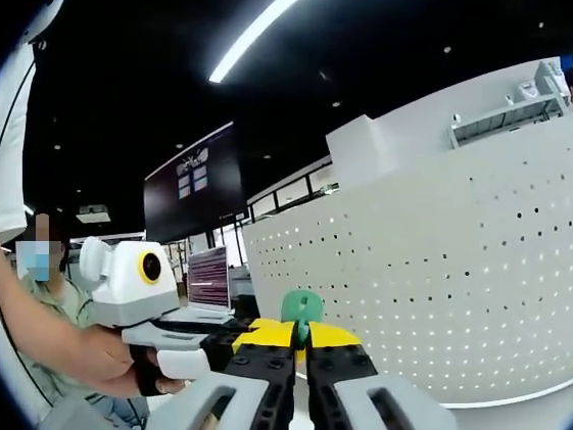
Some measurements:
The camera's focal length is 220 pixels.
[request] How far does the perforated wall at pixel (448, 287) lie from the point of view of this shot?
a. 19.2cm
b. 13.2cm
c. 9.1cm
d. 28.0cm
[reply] a. 19.2cm
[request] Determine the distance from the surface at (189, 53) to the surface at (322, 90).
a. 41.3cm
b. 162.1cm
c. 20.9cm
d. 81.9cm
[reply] b. 162.1cm
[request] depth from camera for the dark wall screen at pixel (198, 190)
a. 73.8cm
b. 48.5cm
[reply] a. 73.8cm
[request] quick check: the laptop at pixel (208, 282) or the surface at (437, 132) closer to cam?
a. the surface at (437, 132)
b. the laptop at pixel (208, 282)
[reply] b. the laptop at pixel (208, 282)
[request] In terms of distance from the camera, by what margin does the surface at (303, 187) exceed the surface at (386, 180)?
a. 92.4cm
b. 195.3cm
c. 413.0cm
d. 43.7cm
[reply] c. 413.0cm
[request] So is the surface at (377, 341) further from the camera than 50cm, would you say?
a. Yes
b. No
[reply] b. No
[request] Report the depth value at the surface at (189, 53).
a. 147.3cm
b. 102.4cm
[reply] a. 147.3cm
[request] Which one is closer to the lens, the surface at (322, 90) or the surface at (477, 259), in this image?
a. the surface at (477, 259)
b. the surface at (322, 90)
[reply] a. the surface at (477, 259)
